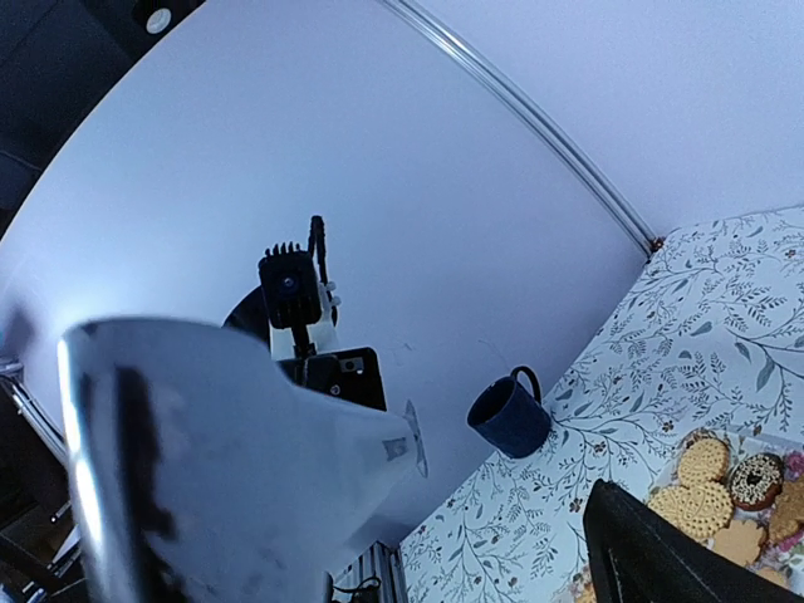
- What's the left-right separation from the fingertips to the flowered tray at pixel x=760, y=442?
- right by 27.5 centimetres
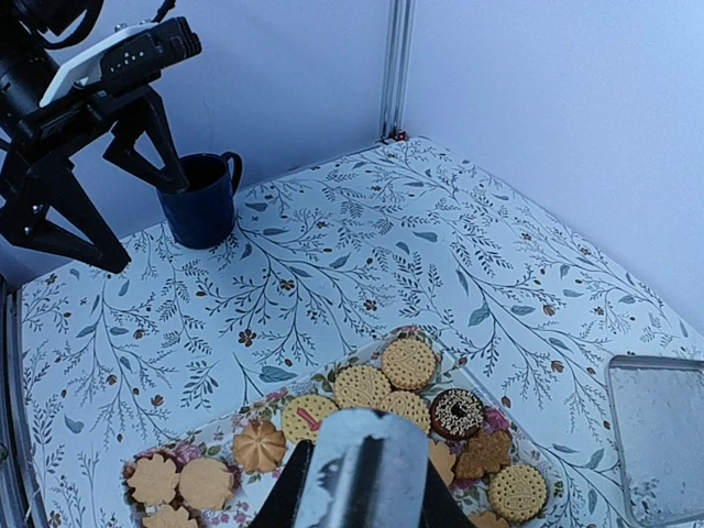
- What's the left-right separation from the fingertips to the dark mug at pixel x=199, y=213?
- left by 16.7 centimetres
